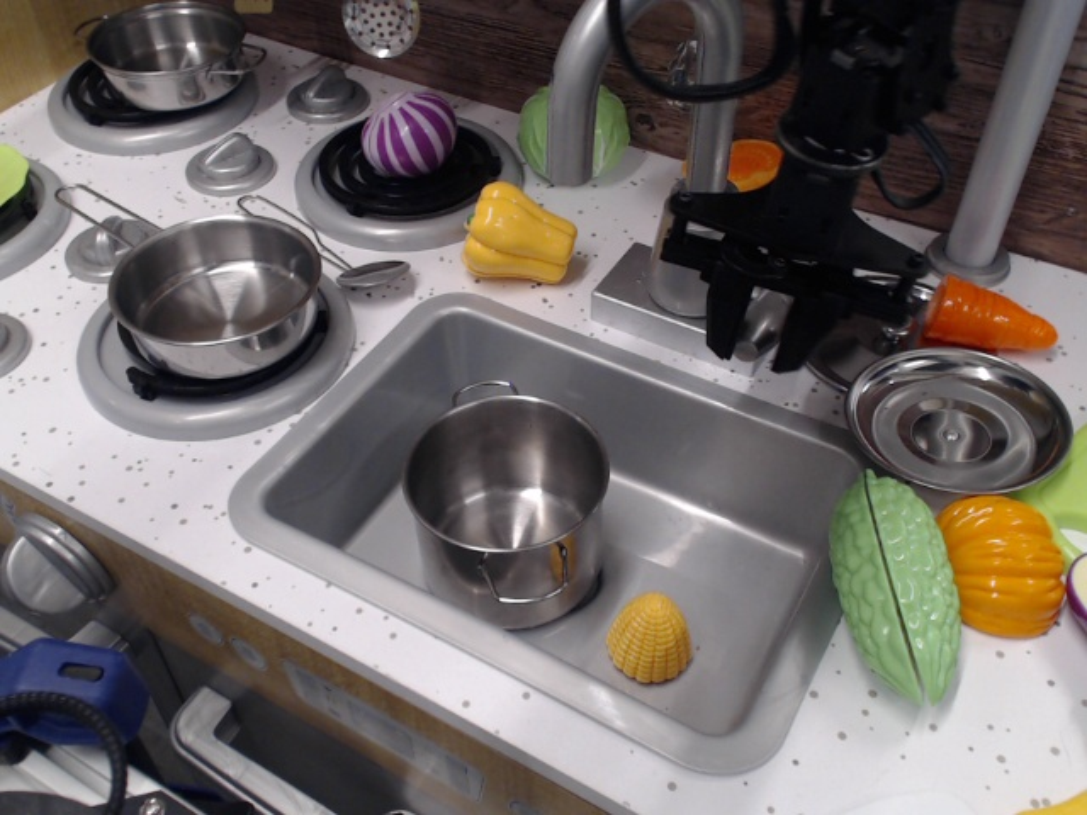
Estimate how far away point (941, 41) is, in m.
0.329
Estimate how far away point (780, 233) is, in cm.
39.5
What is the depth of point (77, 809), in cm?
25.9
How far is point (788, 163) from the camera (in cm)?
36.6
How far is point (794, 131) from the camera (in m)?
0.368
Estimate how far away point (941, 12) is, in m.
0.316
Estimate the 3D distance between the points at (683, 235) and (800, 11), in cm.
10.4
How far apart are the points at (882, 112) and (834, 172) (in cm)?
2.5
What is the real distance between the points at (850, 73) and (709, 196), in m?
0.087
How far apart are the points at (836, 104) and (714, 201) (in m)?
0.074
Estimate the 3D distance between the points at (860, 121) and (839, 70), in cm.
1.8
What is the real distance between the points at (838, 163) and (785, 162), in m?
0.018
